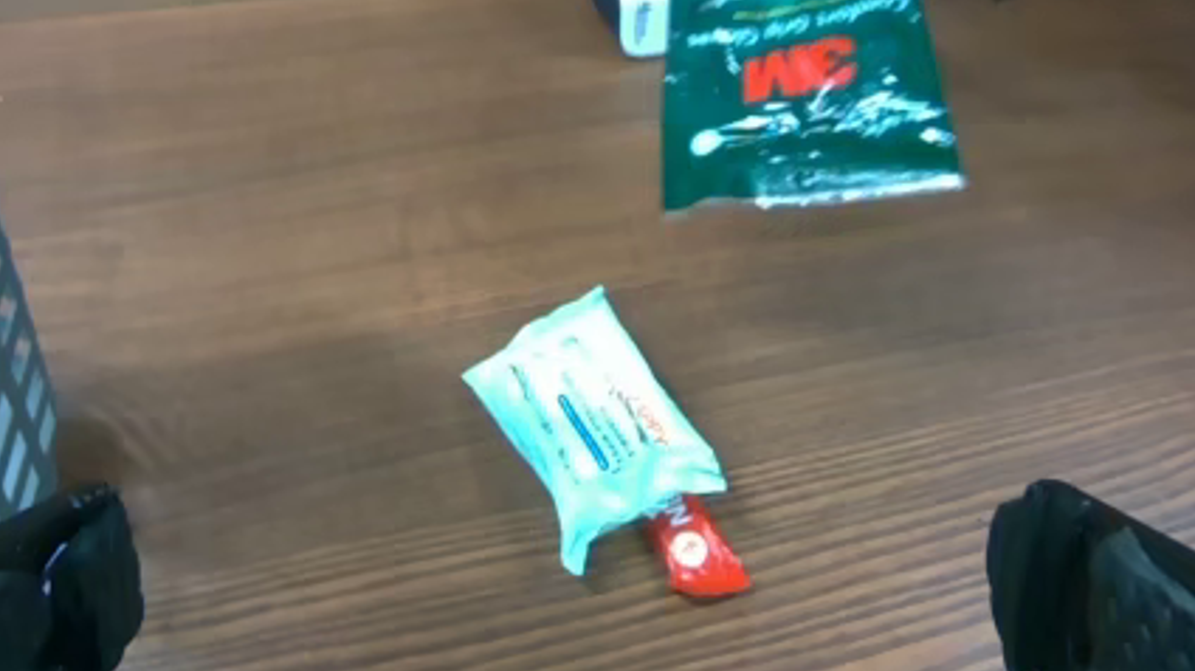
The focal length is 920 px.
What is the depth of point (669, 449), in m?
0.39
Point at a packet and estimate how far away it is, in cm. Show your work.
Pixel: (604, 438)
Edge pixels: (531, 463), (662, 386)
Apparent span = √((662 − 531)² + (463 − 386)²) = 152 px
Physical span ≈ 6.8 cm
Depth = focal length × physical span / apparent span = 920 × 6.8 / 152 = 41.2 cm
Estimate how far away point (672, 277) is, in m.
0.53
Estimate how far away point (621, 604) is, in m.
0.38
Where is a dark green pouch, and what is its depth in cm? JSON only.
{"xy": [804, 94], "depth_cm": 44.6}
